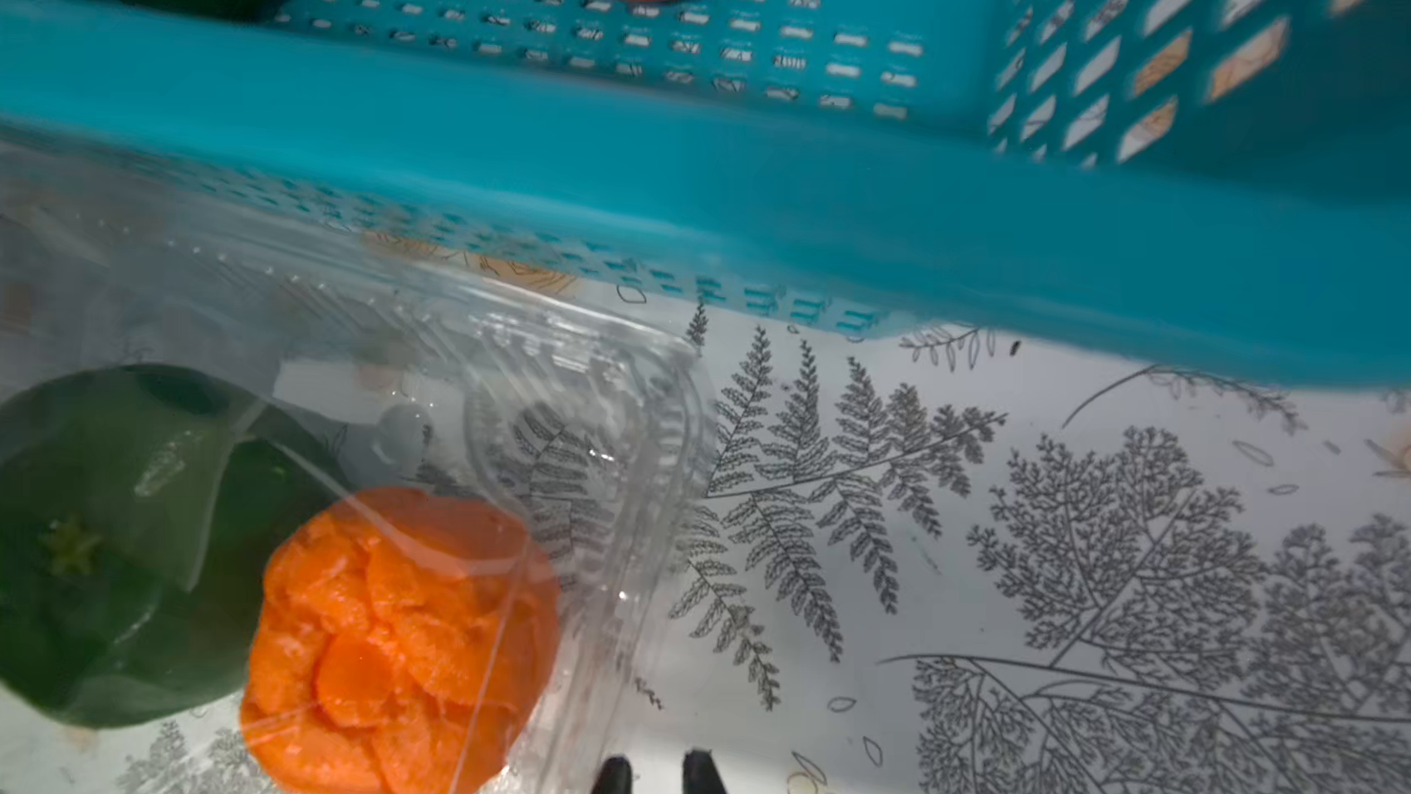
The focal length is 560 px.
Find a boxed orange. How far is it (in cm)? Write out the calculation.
Position in the image: (404, 647)
Endpoints: (259, 625), (548, 680)
Apparent size = √((548 − 259)² + (680 − 625)²) = 294 px
Actual size ≈ 6.1 cm
Depth = focal length × actual size / apparent size = 560 × 6.1 / 294 = 11.6 cm
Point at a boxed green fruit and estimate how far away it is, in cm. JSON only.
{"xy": [85, 553], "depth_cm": 11.0}
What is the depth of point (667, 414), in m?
0.156
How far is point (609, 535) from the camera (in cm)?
15.4
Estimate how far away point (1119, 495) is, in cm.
13.7
